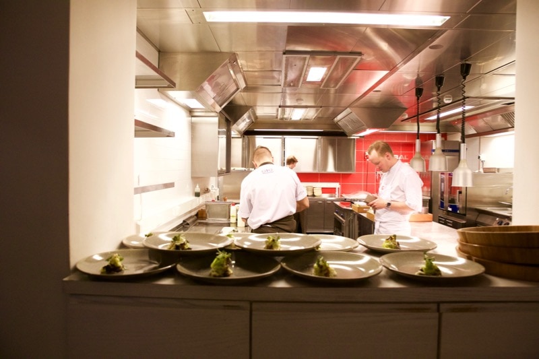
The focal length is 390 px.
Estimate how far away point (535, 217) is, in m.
1.338
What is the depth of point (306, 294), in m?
1.040
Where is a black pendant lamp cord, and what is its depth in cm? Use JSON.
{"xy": [463, 86], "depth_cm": 221.8}
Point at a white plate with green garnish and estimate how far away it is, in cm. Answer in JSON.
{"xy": [440, 261], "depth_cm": 118.3}
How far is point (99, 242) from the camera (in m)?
1.224
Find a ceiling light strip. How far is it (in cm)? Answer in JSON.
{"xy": [325, 19], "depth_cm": 169.3}
